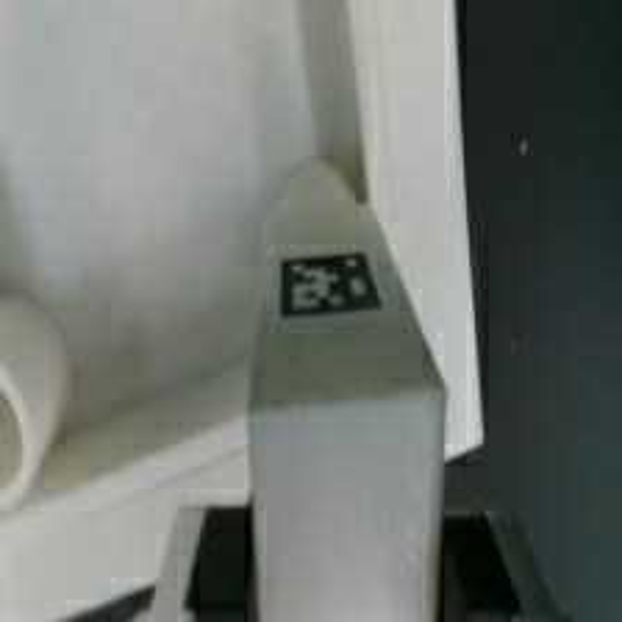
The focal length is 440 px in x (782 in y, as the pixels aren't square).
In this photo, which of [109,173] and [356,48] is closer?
[356,48]

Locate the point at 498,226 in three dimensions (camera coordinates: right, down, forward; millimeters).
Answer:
(66, -16, 159)

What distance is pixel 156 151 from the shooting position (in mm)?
148

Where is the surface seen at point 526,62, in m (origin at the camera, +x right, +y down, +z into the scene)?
(0.070, -0.046, 0.147)

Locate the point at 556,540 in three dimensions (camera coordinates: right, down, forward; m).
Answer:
(0.104, 0.057, 0.189)

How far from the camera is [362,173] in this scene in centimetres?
13.4

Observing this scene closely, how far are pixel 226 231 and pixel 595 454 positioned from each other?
15.7 centimetres

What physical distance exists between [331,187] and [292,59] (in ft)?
0.088

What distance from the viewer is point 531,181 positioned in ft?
0.511

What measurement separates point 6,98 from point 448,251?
0.474 ft

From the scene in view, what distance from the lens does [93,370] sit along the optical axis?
16.6cm

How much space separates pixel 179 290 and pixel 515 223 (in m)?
0.122

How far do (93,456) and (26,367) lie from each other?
0.027m

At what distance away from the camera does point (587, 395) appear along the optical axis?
17.5cm

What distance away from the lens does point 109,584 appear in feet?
0.512

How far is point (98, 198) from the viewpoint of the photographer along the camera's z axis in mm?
152

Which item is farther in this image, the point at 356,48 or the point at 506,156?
the point at 506,156

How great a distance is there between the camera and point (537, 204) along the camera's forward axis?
157 mm

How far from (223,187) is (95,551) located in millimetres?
84

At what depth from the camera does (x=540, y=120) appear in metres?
0.151

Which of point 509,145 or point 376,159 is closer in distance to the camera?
point 376,159
